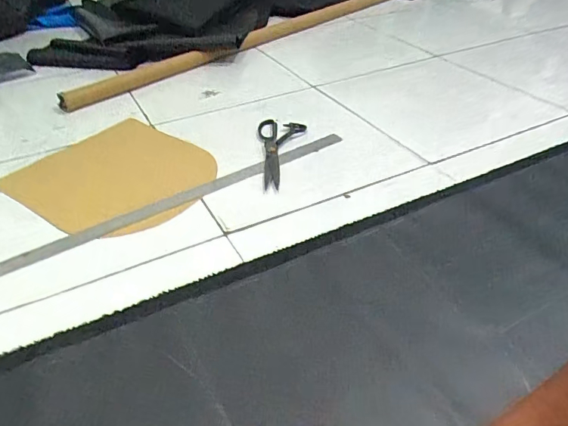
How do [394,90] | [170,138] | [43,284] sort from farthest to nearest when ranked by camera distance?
[394,90]
[170,138]
[43,284]

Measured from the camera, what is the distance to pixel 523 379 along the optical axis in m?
0.482

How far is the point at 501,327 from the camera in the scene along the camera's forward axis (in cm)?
54.1

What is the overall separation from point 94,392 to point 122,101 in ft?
2.338

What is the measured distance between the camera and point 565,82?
1557 millimetres

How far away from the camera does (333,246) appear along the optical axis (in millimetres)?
638

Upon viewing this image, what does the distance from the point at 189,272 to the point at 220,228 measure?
104mm

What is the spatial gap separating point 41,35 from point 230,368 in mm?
1219

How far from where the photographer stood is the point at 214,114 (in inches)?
38.48

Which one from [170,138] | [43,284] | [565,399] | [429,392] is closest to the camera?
[565,399]

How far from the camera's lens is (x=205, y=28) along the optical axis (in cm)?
255.6

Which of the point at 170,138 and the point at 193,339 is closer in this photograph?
the point at 193,339

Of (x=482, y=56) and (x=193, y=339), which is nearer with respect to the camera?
(x=193, y=339)

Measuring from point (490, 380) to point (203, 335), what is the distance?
31.6cm

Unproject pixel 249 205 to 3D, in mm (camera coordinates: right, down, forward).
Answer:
(-54, -12, 712)

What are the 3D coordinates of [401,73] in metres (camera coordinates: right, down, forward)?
(0.323, -0.383, 1.235)

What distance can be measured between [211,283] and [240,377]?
0.136 metres

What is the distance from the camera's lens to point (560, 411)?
1.120 feet

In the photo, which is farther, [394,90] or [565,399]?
[394,90]

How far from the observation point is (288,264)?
1.993 feet

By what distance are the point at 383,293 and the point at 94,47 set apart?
0.954 meters

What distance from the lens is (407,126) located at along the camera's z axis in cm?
141.0

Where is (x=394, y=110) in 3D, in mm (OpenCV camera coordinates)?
(324, -300, 1323)
